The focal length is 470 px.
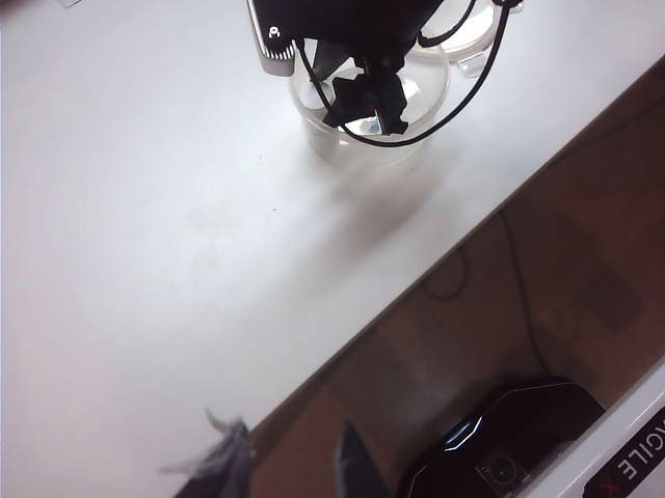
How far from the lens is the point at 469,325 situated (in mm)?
1161

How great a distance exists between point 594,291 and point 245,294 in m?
1.030

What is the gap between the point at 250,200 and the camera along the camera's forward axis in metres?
0.489

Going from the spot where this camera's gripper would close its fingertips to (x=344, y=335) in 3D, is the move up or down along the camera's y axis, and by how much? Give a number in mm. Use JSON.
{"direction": "down", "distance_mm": 42}

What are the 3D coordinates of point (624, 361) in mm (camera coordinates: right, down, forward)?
(674, 265, 1126)

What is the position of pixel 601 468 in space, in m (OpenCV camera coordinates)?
(0.218, 0.184, 0.397)

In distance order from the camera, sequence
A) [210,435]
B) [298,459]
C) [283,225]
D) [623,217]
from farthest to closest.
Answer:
[623,217], [298,459], [283,225], [210,435]

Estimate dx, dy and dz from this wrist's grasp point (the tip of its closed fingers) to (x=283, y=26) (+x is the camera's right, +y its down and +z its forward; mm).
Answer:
(-30, -191, 228)

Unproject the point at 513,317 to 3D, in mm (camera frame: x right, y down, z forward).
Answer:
(425, 167, 1165)

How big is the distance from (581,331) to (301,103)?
3.270 ft

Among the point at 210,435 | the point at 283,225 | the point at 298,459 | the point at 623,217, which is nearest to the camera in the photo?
the point at 210,435

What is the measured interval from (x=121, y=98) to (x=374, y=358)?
811mm

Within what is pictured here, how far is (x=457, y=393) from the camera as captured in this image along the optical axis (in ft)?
3.636

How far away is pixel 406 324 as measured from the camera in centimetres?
116.3

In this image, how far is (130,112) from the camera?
52.9cm

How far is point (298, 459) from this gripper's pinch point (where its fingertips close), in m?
1.072

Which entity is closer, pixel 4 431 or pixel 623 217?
pixel 4 431

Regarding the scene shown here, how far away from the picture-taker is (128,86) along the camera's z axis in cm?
54.1

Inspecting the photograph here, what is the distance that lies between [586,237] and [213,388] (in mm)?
1112

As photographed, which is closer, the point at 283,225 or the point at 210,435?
the point at 210,435

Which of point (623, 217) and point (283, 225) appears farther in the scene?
point (623, 217)

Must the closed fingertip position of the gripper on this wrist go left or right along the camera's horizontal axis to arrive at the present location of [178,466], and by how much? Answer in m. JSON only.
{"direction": "left", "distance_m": 0.130}

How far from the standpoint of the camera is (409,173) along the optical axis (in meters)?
0.496

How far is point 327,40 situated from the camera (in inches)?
13.15

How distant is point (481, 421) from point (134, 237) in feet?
2.661

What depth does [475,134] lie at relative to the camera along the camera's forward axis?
510 millimetres

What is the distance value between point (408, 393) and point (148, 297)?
795 mm
